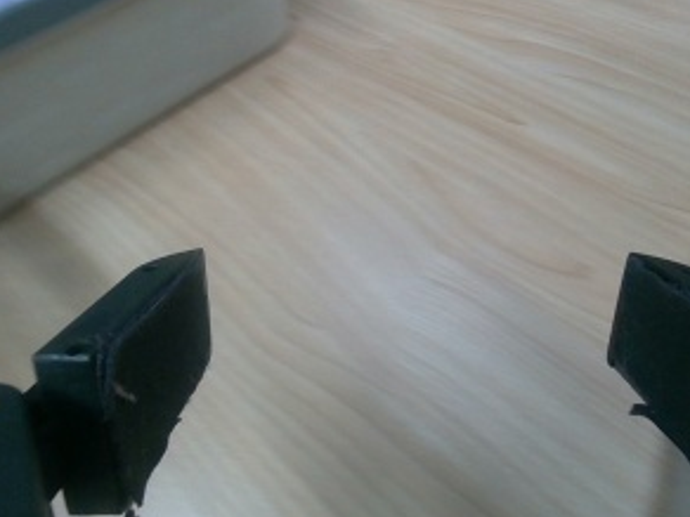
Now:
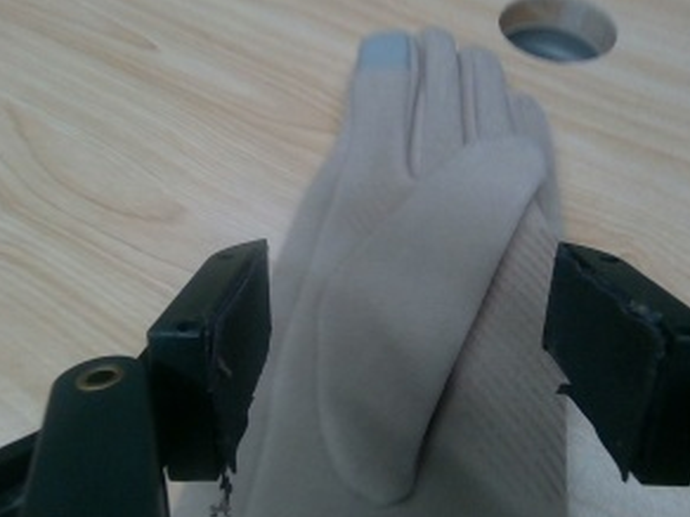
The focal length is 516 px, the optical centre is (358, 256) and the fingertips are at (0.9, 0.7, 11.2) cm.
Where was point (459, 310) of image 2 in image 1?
out of view
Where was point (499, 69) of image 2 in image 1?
out of view
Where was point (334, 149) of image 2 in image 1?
out of view
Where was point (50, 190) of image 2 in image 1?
[471, 238]
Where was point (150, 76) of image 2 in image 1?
[523, 148]
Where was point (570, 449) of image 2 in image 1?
out of view
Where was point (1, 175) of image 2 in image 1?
[427, 221]
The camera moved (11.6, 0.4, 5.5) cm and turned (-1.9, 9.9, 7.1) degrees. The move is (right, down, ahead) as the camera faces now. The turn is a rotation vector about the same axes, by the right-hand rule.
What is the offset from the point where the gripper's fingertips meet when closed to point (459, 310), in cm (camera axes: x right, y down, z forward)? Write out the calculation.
Same point in image 1: out of view, so can't triangulate
Depth: about 11.4 cm
Right of the camera = (x - centre x) * depth / focal length = (459 - 358) * 11.4 / 516 = 2.2 cm
Down from the camera = (y - centre y) * depth / focal length = (310 - 256) * 11.4 / 516 = 1.2 cm
From the fingertips = (right, down, depth) - fingertips = (2.2, 1.2, 11.4) - (0.9, 0.7, 11.2) = (1.3, 0.5, 0.2) cm
Is that point where the fingertips would close? yes
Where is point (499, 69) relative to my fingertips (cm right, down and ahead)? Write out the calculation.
Same point in image 1: out of view, so can't triangulate
Depth: about 19.3 cm
Right of the camera = (x - centre x) * depth / focal length = (499 - 358) * 19.3 / 516 = 5.3 cm
Down from the camera = (y - centre y) * depth / focal length = (69 - 256) * 19.3 / 516 = -7.0 cm
From the fingertips = (right, down, depth) - fingertips = (5.3, -7.0, 19.3) - (0.9, 0.7, 11.2) = (4.4, -7.7, 8.1) cm
Is that point where the fingertips would close? no
